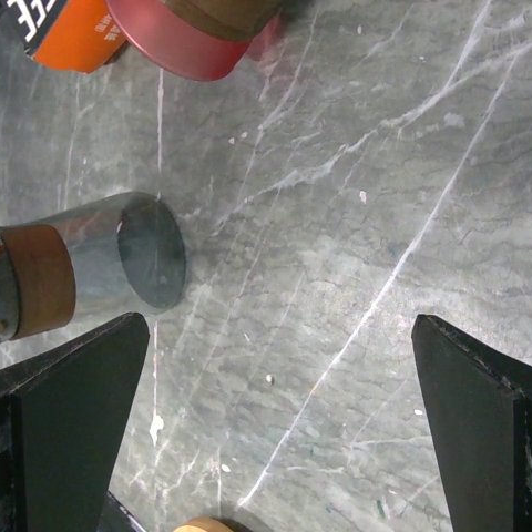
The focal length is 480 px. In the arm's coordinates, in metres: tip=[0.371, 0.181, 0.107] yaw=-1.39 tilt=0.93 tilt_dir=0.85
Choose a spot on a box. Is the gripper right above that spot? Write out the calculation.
Box: at (69, 28)
Going straight down, the gripper lands at: (420, 273)
Offset right in the image ≈ -0.208 m
Offset up in the image ≈ 0.131 m
Image right, in the arm's axes = (cos(yaw), sin(yaw)) = (cos(-1.39), sin(-1.39)) = (0.180, -0.984)
Image up, in the arm's axes = (-sin(yaw), cos(yaw)) = (0.984, 0.180)
Move = offset right * image right + offset up * image up = -0.208 * (0.180, -0.984) + 0.131 * (0.984, 0.180) = (0.091, 0.228) m
Goal = tip + move = (0.371, 0.181) + (0.091, 0.228) = (0.462, 0.409) m
Distance to move = sqrt(0.091^2 + 0.228^2) = 0.245 m
Lined up (within 0.02 m)? 0.245 >= 0.02, so no
